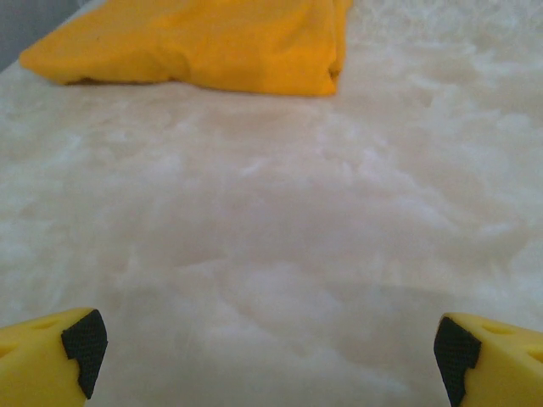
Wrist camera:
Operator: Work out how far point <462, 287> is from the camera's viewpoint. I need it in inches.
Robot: approx. 5.1 in
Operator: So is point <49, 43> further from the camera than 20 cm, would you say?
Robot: yes
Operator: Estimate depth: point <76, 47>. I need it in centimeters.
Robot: approx. 23.0 cm
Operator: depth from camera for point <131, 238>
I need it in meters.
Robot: approx. 0.156 m
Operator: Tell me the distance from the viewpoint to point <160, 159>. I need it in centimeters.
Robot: approx. 19.0 cm
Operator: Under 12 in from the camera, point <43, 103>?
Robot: yes
